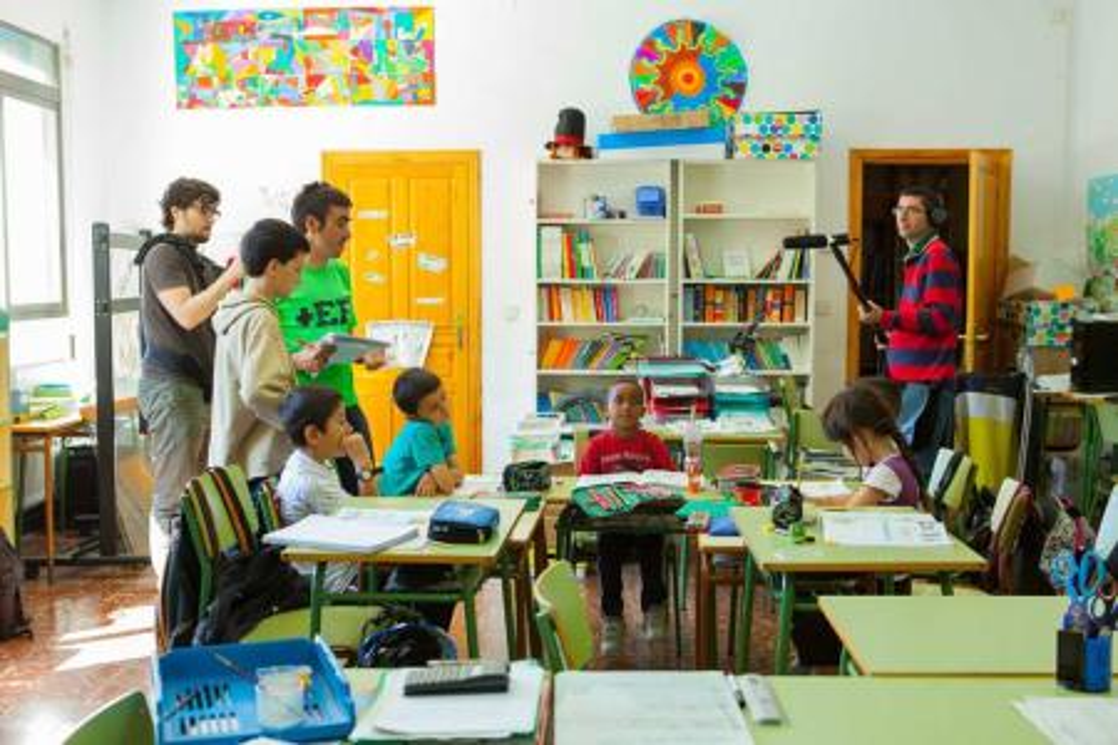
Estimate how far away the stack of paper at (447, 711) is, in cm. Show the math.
Opposite edges: (358, 711), (540, 705)
True size: about 27.9 cm
Size in the image = sqrt((540 - 358)^2 + (711 - 705)^2) = 182 px
Focal length: about 1260 px
Depth = focal length * true size / size in the image = 1260 * 27.9 / 182 = 193.2 cm
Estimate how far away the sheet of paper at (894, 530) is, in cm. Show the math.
Opposite edges: (820, 526), (945, 527)
True size: about 32.9 cm
Size in the image = sqrt((945 - 820)^2 + (527 - 526)^2) = 125 px
Depth = focal length * true size / size in the image = 1260 * 32.9 / 125 = 331.6 cm
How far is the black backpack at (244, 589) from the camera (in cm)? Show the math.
Opposite edges: (193, 640), (308, 580)
True size: about 34.9 cm
Size in the image = sqrt((308 - 193)^2 + (640 - 580)^2) = 130 px
Depth = focal length * true size / size in the image = 1260 * 34.9 / 130 = 338.3 cm
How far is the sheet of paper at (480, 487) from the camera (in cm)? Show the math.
Opposite edges: (453, 493), (500, 492)
True size: about 17.0 cm
Size in the image = sqrt((500 - 453)^2 + (493 - 492)^2) = 47 px
Depth = focal length * true size / size in the image = 1260 * 17.0 / 47 = 455.7 cm
